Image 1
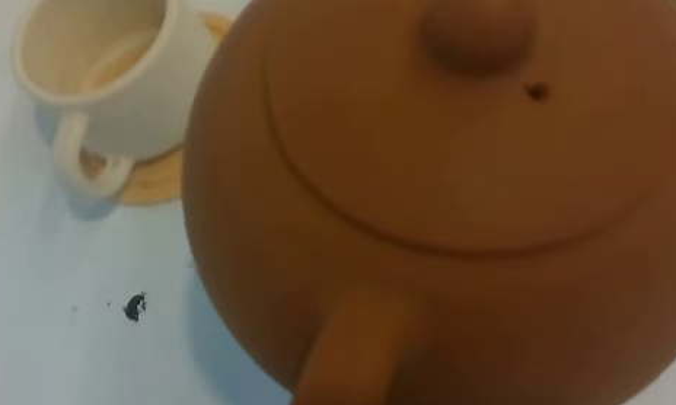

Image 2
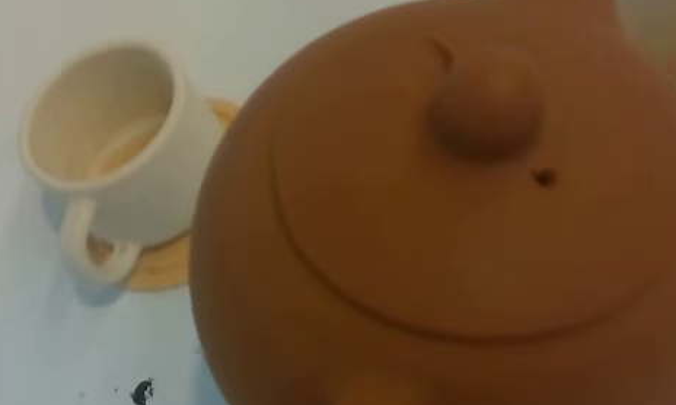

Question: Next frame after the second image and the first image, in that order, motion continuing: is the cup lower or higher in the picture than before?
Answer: Higher

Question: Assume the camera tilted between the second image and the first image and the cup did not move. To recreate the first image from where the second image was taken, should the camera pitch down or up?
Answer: Down

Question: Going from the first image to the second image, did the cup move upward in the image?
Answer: No

